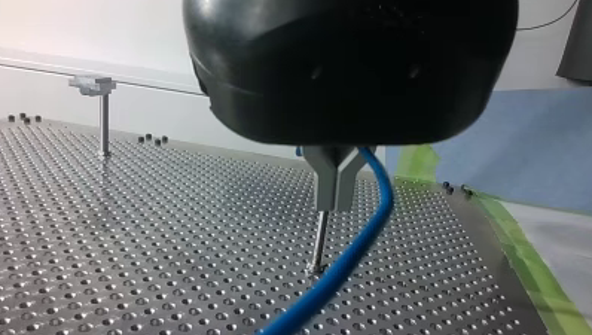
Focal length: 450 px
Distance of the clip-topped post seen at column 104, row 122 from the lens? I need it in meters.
0.665 m
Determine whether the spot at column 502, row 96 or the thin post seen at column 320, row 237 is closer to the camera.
the thin post seen at column 320, row 237
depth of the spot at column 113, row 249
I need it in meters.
0.400 m
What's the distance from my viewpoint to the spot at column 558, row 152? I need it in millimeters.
974 mm
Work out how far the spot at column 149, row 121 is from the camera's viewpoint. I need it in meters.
1.295 m
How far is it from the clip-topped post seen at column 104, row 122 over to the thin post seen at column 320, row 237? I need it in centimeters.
41.9 cm
